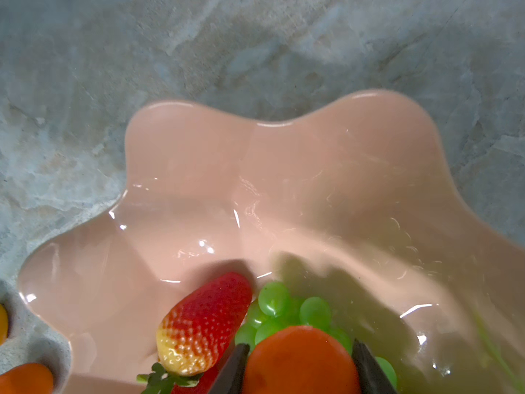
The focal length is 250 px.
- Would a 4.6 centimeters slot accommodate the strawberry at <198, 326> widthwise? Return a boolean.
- true
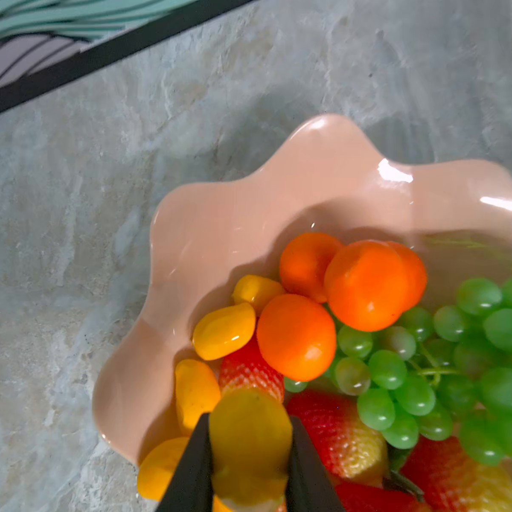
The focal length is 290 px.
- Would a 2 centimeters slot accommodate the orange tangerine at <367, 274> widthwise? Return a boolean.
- false
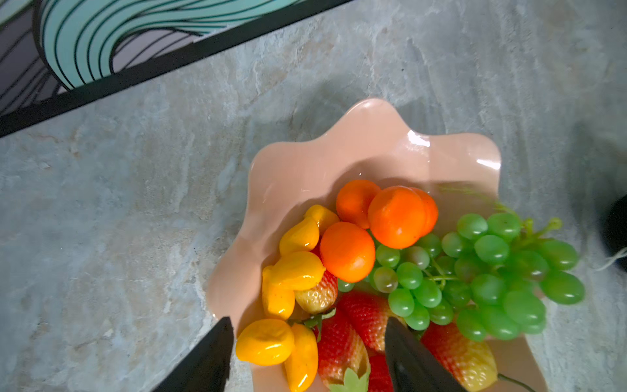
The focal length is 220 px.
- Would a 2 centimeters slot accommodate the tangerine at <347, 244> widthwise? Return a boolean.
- false
